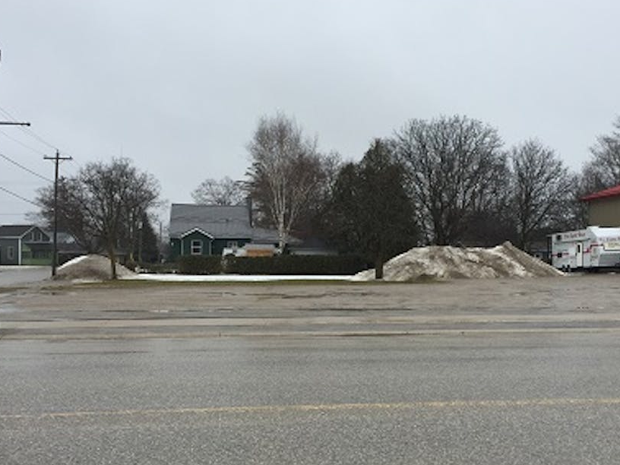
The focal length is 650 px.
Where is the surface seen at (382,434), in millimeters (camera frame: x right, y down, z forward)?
(603, 1682, 5312)

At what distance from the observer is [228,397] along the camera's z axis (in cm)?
680

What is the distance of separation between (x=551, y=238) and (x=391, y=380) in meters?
54.0

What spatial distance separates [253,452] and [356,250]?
46499mm

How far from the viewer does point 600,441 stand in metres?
5.07

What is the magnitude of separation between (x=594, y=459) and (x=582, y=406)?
5.57ft

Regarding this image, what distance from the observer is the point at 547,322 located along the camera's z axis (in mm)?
14676

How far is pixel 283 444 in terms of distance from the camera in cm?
507

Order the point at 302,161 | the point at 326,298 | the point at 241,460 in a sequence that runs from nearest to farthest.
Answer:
the point at 241,460 → the point at 326,298 → the point at 302,161

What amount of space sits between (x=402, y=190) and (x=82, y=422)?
41975mm

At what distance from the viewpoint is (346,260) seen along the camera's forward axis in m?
50.2

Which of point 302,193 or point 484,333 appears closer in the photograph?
point 484,333

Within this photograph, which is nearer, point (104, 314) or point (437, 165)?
point (104, 314)

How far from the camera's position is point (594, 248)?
47803 millimetres

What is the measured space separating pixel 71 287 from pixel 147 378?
26382 millimetres

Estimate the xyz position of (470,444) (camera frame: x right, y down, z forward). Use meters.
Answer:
(1.27, 1.67, 5.04)

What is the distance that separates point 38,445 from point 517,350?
7.40 meters

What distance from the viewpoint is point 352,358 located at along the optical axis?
945 centimetres

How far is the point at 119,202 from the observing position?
64.1 metres

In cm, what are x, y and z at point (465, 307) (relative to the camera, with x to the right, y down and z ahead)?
(462, 223, 1908)

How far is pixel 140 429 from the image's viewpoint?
5.57 metres

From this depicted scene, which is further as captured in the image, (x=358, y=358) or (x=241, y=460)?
(x=358, y=358)

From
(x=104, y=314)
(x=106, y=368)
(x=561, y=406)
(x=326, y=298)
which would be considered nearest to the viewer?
(x=561, y=406)
